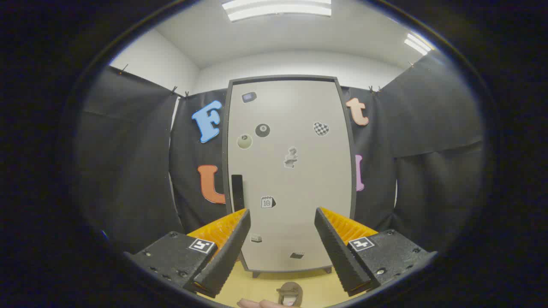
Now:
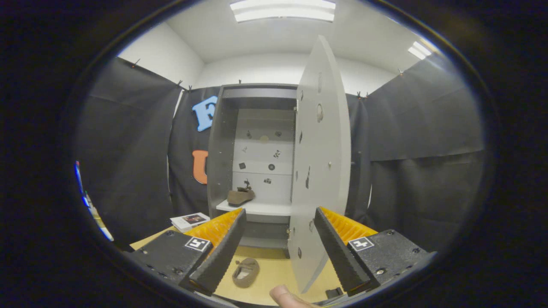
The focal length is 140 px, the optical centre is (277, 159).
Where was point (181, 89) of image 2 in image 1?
[177, 96]
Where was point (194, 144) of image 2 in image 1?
[199, 158]
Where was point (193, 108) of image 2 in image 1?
[193, 116]
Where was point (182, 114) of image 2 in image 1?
[181, 125]
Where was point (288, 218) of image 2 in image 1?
hidden
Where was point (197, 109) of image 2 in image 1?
[198, 117]
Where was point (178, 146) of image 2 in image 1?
[181, 159]
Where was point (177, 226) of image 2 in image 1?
hidden
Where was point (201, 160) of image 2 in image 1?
[209, 177]
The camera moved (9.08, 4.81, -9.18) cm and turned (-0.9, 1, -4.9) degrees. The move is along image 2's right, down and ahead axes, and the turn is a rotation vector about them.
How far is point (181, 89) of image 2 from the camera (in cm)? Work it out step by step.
Same point in image 1: (177, 96)
Lens distortion: too large to triangulate
Depth ≈ 108.0 cm
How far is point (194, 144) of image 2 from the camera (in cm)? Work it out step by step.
Same point in image 1: (199, 158)
Lens distortion: too large to triangulate
Depth ≈ 106.3 cm
